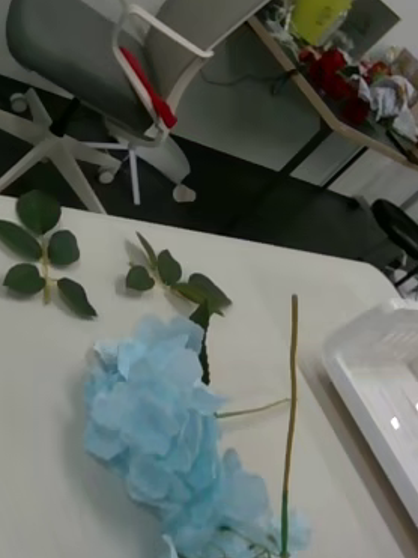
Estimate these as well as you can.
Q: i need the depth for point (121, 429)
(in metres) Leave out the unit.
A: 0.406
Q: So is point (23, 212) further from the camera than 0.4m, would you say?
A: Yes
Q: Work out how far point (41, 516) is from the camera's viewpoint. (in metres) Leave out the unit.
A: 0.359
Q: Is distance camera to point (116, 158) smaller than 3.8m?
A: Yes
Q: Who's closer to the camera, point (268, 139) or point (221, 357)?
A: point (221, 357)
